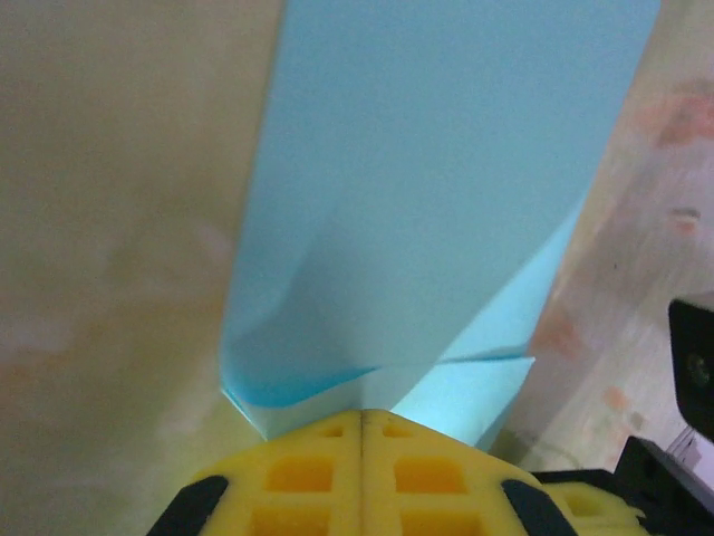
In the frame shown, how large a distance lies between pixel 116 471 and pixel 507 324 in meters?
0.102

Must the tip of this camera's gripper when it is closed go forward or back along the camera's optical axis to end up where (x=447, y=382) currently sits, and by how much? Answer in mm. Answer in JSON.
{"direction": "forward", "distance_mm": 20}

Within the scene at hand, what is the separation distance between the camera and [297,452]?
72mm

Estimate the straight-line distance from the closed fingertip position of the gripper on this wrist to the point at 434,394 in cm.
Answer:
2.6

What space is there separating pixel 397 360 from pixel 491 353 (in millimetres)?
42

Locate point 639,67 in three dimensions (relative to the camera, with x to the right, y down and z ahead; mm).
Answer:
(89, -63, 136)

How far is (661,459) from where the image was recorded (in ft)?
0.494

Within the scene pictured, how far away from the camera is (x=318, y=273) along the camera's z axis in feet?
0.247

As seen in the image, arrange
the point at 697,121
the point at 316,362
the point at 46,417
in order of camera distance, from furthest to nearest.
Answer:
the point at 697,121
the point at 316,362
the point at 46,417

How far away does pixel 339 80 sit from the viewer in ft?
0.220

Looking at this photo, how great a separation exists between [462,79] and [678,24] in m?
0.117

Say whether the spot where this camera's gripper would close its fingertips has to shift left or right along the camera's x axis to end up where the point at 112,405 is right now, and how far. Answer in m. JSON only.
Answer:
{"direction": "left", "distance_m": 0.034}

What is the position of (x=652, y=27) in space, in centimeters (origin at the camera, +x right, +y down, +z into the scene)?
(9.1, -7.4, 13.3)

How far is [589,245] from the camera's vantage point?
0.151 metres

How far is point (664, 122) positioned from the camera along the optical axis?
16.5 centimetres

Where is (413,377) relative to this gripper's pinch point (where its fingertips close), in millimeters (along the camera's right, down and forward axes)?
(12, -4, 9)

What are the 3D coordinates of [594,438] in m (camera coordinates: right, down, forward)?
(0.128, 0.092, 0.235)

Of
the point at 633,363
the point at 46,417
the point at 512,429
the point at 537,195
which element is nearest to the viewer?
the point at 46,417

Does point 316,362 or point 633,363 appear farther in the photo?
point 633,363

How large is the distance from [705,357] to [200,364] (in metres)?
0.138

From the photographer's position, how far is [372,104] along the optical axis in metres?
0.072

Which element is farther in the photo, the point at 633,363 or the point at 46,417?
the point at 633,363

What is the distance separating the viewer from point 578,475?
141mm

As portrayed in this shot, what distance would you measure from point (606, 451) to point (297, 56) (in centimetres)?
29.7

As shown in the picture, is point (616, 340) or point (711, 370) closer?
point (711, 370)

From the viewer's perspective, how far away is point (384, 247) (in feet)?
0.275

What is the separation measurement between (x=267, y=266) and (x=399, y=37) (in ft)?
0.143
